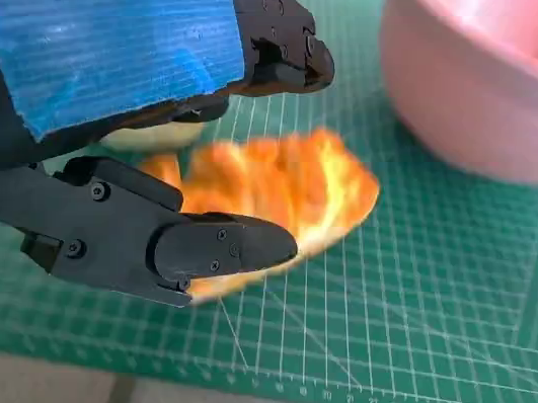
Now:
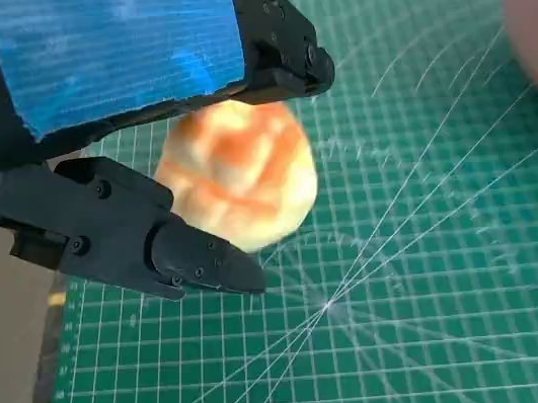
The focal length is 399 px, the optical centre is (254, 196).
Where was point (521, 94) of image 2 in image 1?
[391, 124]
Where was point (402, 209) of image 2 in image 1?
hidden
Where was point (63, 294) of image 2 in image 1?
out of view
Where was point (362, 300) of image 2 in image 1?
hidden
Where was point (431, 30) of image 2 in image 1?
[342, 67]
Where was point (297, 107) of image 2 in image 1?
hidden
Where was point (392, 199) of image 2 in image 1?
hidden
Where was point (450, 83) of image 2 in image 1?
[343, 100]
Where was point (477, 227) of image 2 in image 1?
hidden
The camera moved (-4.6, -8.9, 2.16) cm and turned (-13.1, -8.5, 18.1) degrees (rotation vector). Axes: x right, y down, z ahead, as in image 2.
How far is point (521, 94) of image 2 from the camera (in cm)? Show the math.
Same point in image 1: (391, 124)
Lens distortion: small
With the camera's turn undone = (391, 124) rotated by (13.1, 8.5, -18.1) degrees = (426, -40)
Parallax in y = -40 - 94 = -134 px
Pixels from centre = -40 - 196 = -236 px
Depth = (focal length × move down - pixels from centre × move ahead) / parallax = (399 × (-8.9) - (-236) × 2.16) / (-134) = (-3551.1 - (-509.76)) / (-134) = -3041.34 / (-134) = 22.7 cm
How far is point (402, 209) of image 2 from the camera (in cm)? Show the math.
Same point in image 1: hidden, so can't triangulate
Depth ≈ 19.9 cm
